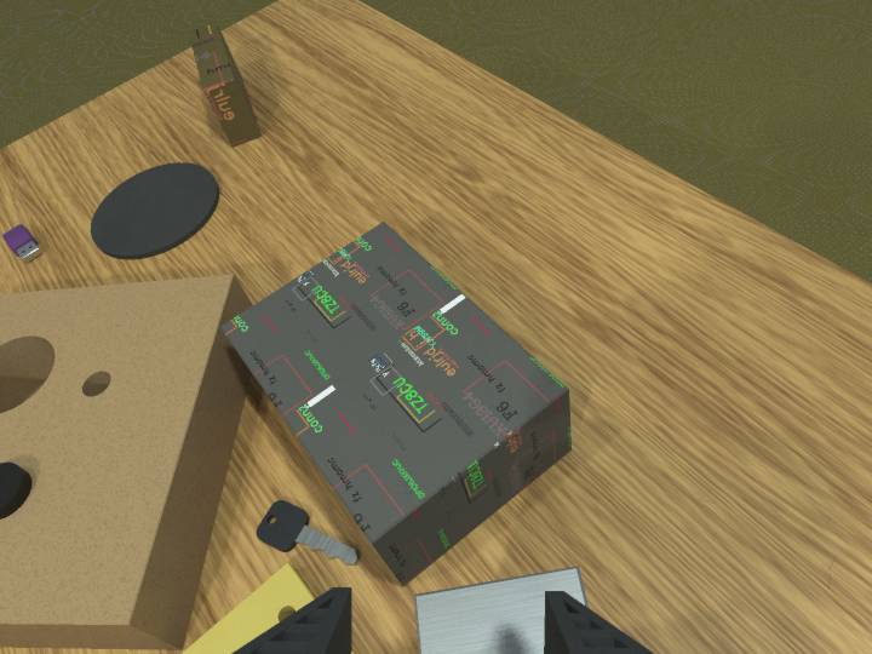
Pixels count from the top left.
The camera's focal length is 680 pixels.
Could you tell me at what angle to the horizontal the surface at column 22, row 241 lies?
7°.

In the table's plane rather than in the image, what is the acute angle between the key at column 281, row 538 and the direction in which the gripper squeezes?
26°.

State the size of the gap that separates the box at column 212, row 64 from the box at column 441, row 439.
19.2 cm.

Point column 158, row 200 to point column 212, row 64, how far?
10.0 cm.

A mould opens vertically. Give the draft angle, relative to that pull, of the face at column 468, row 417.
90°.

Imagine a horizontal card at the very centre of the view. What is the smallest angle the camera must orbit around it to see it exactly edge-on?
52°.

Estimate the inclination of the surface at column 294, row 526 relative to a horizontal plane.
1°.

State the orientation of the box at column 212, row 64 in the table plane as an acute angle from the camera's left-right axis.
70°.

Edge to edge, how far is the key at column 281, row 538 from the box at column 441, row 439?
0.7 cm.

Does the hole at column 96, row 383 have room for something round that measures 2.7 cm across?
No.

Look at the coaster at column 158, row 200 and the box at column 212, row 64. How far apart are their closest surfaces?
2.7 cm.

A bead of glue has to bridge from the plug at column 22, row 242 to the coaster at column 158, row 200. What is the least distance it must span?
3.4 cm.

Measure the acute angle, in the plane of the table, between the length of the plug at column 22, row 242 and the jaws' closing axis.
46°.

